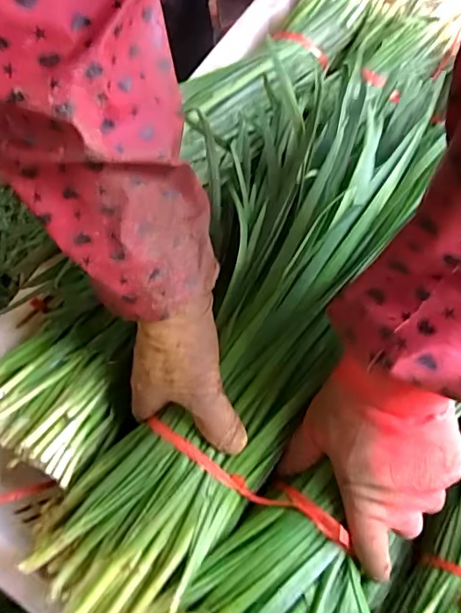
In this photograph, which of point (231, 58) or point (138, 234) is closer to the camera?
point (138, 234)

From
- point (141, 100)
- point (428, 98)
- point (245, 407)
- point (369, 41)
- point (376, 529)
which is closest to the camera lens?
point (141, 100)

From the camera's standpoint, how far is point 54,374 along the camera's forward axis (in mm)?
393

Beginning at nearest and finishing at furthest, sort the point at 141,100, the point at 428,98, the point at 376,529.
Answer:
1. the point at 141,100
2. the point at 376,529
3. the point at 428,98

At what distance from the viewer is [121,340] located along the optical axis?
0.408 metres

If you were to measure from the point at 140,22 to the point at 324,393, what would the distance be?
0.252 metres

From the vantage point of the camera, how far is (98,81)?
24.0cm

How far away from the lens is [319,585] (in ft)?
1.086

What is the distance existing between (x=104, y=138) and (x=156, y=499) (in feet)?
0.764

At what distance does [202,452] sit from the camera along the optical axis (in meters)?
0.356

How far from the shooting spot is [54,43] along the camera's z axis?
0.233 metres

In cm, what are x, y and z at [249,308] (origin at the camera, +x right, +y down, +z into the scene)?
(1.4, 0.1, 36.5)

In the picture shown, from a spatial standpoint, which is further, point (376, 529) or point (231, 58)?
point (231, 58)

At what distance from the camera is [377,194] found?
374mm

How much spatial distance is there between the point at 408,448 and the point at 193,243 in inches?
7.11

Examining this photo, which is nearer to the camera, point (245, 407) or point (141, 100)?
point (141, 100)

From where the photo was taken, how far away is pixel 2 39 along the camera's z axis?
0.223m

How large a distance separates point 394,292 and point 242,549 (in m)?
0.196

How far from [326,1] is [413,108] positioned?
7.00 inches

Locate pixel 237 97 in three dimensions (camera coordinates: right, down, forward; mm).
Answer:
(6, -191, 446)

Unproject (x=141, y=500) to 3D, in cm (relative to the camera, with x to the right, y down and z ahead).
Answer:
(-5.9, 12.8, 34.9)

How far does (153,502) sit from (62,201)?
8.02 inches

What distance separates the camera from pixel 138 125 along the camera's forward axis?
26.5 cm
